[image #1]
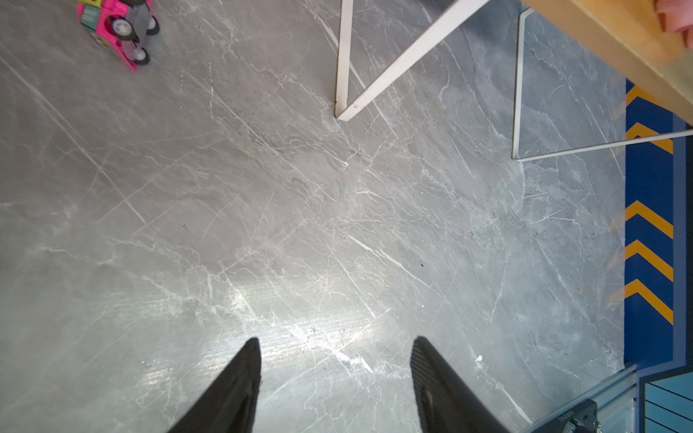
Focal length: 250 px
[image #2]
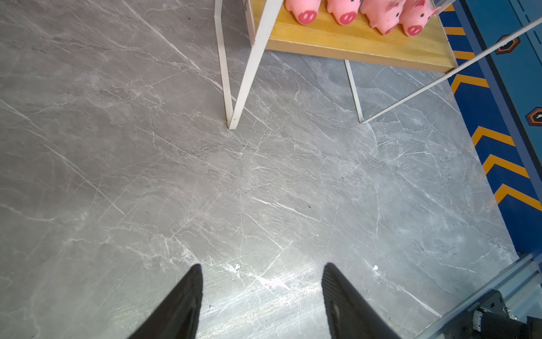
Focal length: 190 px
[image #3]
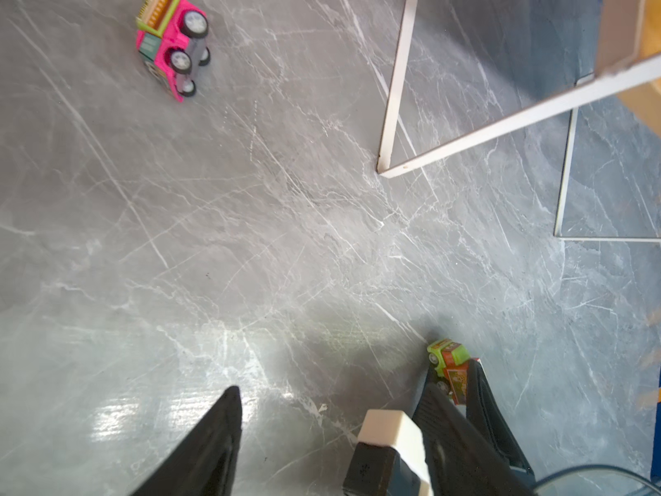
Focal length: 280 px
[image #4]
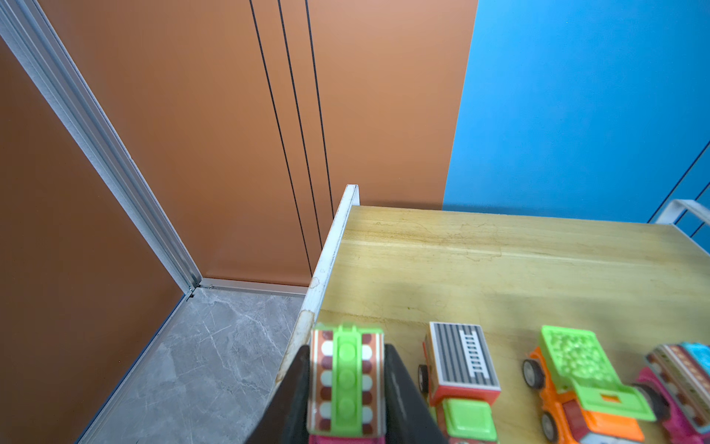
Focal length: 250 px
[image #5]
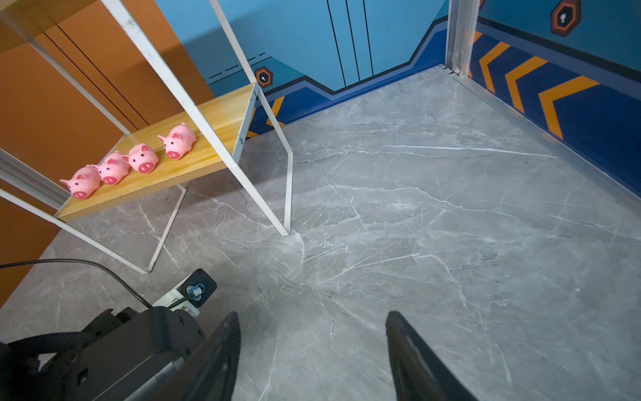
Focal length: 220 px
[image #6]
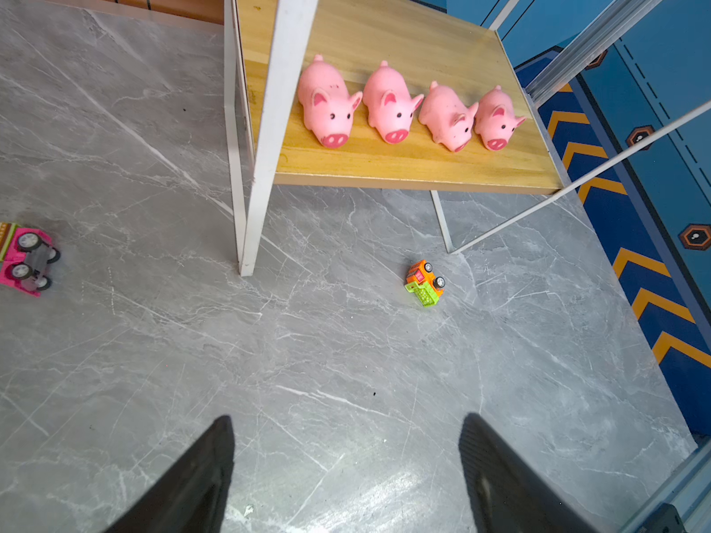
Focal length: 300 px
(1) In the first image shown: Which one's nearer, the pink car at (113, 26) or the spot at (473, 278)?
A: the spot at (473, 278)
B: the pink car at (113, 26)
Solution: B
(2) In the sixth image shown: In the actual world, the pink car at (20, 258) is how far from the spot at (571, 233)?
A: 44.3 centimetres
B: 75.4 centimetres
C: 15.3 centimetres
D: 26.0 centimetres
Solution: B
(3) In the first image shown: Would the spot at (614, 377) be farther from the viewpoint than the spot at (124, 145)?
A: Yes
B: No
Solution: A
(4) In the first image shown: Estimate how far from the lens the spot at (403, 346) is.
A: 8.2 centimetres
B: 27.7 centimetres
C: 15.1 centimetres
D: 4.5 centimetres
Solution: B
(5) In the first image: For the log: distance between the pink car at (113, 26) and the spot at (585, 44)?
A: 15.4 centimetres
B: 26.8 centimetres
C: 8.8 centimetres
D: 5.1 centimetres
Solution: B
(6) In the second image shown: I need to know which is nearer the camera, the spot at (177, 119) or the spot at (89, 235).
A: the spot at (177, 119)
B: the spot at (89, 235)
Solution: B
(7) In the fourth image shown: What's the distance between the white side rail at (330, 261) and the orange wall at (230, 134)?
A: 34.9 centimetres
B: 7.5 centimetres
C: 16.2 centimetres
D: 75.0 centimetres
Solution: A
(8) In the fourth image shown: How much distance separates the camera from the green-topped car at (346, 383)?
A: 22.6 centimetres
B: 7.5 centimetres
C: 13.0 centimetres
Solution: B
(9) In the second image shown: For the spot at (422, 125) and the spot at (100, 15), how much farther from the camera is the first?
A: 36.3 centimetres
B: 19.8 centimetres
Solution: B
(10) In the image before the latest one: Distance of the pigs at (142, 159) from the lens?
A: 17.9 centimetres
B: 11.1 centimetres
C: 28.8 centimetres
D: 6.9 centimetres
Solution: C
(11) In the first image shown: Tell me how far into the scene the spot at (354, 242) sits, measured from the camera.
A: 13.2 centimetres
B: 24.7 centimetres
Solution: B
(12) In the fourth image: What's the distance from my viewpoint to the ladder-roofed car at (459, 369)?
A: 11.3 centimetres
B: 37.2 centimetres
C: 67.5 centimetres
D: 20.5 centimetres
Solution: A
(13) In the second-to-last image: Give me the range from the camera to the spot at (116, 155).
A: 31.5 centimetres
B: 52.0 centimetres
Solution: A
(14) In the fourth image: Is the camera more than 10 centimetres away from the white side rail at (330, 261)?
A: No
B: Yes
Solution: B
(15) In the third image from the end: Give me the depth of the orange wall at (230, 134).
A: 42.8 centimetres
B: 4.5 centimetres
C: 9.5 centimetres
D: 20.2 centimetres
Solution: A
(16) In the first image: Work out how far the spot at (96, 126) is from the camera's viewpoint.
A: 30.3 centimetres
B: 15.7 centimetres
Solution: B
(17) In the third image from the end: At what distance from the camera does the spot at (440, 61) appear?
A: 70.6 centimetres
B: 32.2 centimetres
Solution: B
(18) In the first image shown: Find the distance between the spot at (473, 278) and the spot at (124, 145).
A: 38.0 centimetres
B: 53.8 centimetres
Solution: A
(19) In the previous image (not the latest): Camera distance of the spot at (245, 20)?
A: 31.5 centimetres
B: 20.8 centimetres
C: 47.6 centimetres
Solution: C
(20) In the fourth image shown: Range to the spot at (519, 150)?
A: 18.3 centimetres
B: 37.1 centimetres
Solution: B
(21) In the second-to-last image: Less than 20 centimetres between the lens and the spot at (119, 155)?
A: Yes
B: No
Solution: B
